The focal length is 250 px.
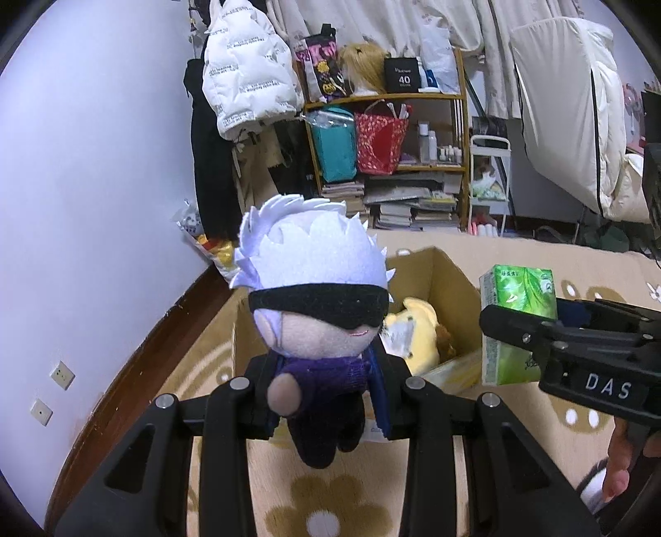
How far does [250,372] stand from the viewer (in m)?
0.09

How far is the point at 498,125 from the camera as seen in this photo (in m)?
0.75

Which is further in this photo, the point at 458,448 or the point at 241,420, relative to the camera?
the point at 458,448

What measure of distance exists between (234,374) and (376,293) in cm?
16.2

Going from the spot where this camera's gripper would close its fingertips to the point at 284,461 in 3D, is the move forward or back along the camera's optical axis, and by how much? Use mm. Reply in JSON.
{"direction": "forward", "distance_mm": 85}

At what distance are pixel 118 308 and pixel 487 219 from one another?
1.76 meters

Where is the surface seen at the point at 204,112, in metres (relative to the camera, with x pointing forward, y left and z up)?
(0.780, 0.484, 0.619)

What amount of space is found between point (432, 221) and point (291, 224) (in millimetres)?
1195

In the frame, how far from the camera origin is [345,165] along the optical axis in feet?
3.32

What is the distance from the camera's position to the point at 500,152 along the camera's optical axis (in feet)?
2.63

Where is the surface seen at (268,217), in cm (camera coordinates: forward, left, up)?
(9.3, 2.2, 1.9)

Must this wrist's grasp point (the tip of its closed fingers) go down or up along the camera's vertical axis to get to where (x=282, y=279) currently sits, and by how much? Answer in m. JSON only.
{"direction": "up", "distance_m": 0.032}

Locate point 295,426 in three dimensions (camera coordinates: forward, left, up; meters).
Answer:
(0.084, 0.012, -0.060)

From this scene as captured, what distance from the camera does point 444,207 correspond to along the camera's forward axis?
42.58 inches

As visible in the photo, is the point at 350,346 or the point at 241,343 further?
the point at 241,343

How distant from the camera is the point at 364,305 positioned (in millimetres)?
87

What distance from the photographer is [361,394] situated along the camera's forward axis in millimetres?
91

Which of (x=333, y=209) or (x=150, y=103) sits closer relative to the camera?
(x=333, y=209)

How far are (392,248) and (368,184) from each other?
72.1 centimetres

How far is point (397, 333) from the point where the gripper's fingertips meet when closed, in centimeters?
17.4

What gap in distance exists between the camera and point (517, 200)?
1.11 metres

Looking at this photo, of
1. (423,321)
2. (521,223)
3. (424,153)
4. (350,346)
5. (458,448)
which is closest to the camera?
(350,346)

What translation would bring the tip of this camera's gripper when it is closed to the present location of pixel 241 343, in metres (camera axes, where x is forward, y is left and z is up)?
(0.107, 0.086, -0.039)

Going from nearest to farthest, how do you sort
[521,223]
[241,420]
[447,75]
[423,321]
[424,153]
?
1. [241,420]
2. [423,321]
3. [447,75]
4. [424,153]
5. [521,223]

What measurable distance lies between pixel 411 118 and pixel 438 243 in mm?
848

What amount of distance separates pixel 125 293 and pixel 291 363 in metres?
1.09

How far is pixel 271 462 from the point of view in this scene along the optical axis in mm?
216
